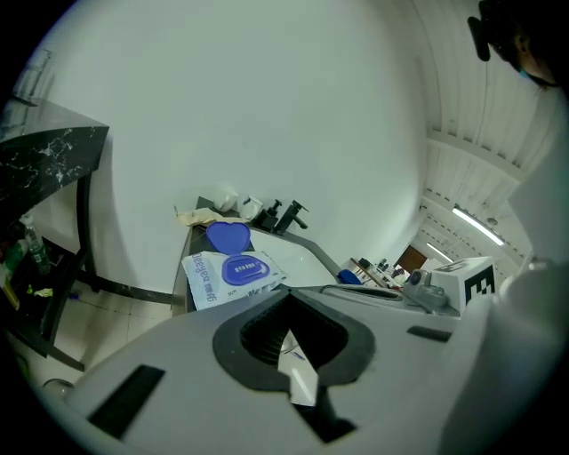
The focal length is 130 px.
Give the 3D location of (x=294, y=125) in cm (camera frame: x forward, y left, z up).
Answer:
(47.7, -3.7, 41.2)

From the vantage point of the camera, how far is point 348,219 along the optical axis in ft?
3.42

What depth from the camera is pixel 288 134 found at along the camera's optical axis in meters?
0.49

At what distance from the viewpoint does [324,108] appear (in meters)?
0.48

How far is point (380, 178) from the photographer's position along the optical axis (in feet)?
3.17

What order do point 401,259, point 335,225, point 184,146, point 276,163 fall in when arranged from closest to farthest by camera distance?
point 184,146, point 276,163, point 335,225, point 401,259

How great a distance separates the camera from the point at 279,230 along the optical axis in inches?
26.54

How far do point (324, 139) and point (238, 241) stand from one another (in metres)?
0.60

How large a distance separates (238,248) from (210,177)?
1.063 feet

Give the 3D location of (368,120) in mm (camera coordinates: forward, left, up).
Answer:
(610, -499, 638)

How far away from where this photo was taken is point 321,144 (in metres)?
0.58

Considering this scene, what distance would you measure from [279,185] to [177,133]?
444 millimetres

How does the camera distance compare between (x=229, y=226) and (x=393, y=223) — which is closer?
(x=229, y=226)

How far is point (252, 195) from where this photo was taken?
0.56 metres

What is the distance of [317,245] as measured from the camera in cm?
96.3

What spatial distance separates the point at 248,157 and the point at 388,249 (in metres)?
3.34

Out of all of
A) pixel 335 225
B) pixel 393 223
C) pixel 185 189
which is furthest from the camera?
pixel 393 223

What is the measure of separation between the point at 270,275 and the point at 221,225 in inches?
6.01

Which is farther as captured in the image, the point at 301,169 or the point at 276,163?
the point at 301,169

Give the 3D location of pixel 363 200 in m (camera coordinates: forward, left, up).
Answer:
(0.998, -0.631, 0.207)

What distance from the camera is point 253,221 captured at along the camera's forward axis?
1.959 feet

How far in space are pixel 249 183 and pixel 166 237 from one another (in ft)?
1.40
